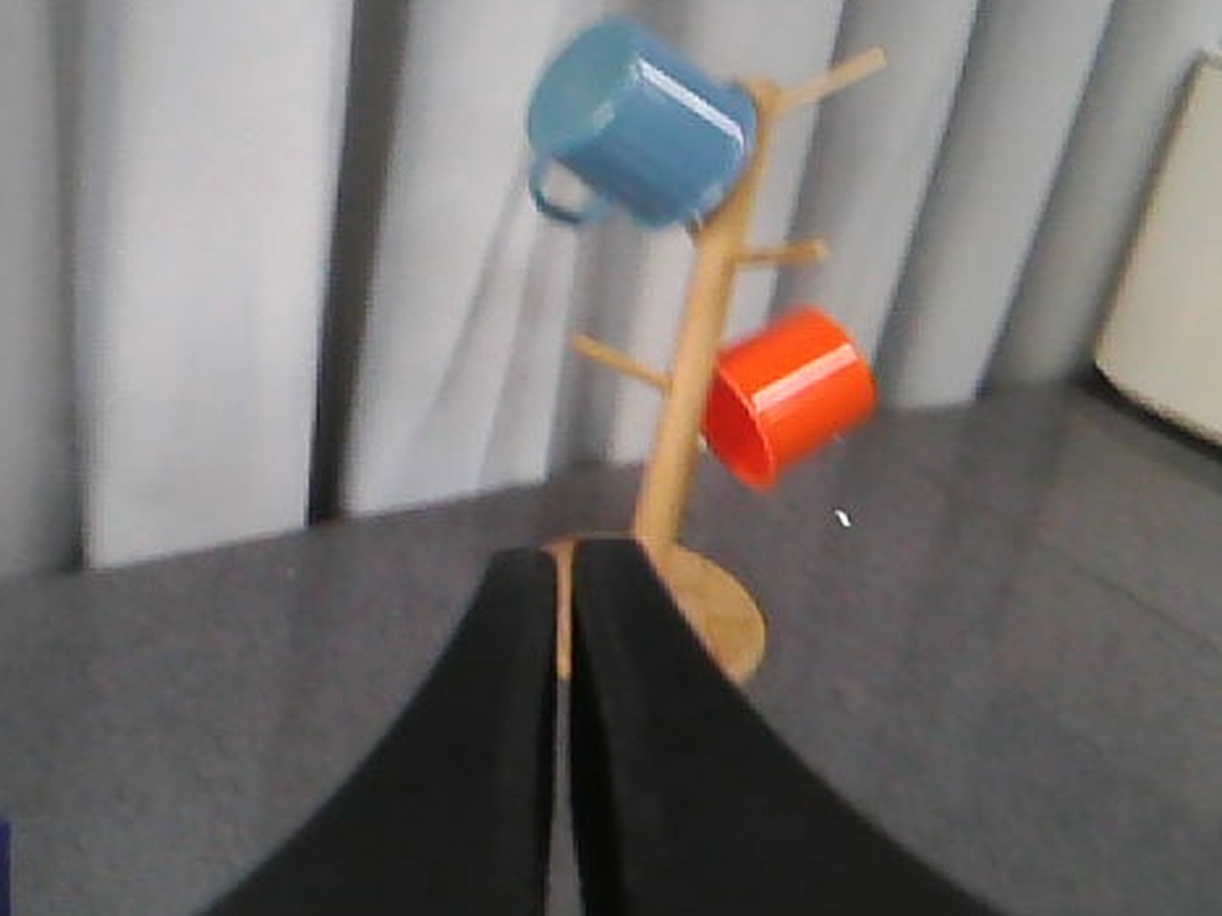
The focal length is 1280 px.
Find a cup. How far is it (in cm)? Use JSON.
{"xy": [626, 116], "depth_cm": 48.3}
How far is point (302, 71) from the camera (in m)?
0.554
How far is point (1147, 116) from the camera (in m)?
0.947
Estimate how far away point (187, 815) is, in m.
0.494
